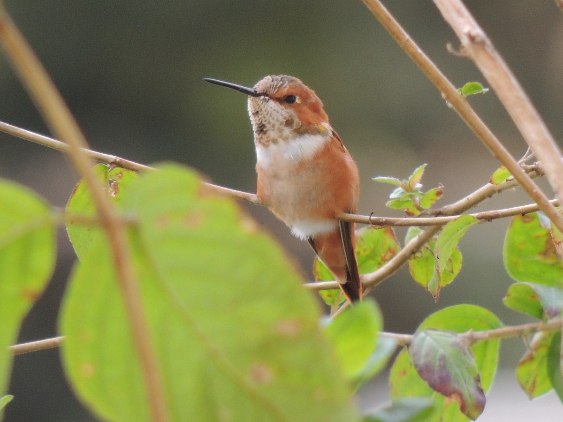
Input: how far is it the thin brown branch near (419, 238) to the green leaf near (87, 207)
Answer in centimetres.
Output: 9.3 centimetres.
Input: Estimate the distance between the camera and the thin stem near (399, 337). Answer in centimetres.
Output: 25.0 centimetres.
